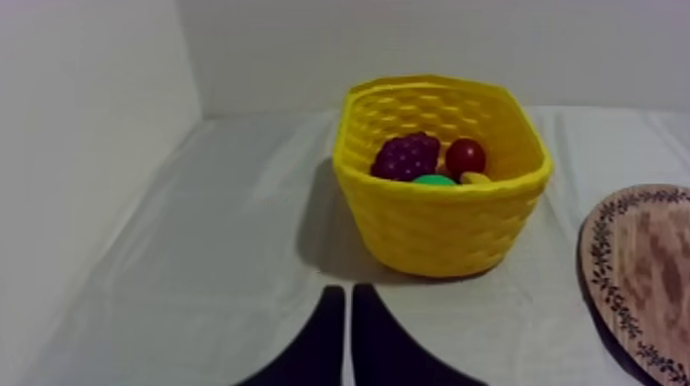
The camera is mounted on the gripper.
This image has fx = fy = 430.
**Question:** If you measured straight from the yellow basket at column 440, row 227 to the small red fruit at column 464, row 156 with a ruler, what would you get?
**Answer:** Around 7.1 in.

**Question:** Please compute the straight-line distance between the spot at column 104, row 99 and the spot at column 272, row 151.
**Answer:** ~9.6 in

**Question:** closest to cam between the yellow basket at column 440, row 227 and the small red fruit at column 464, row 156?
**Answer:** The yellow basket, I think.

